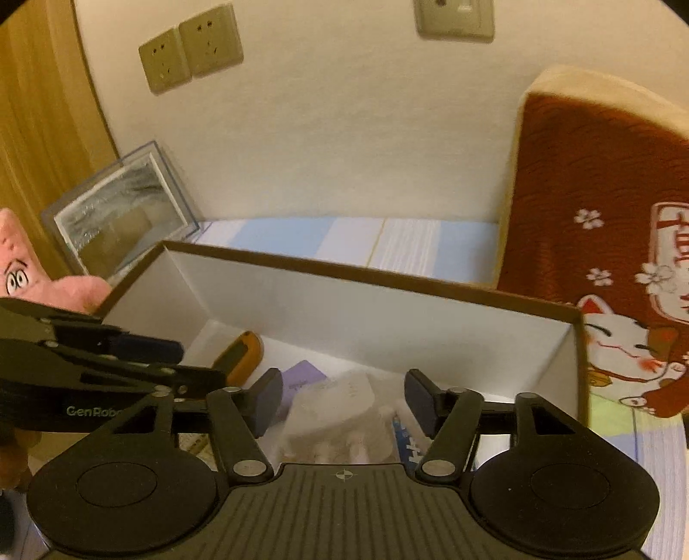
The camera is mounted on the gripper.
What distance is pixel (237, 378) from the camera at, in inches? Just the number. 11.0
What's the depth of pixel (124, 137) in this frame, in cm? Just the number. 41.7
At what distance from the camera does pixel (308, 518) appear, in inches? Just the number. 1.8
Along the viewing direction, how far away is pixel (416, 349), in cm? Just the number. 23.0
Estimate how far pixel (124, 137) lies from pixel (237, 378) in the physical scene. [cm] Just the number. 47.5
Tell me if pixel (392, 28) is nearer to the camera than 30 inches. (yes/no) yes
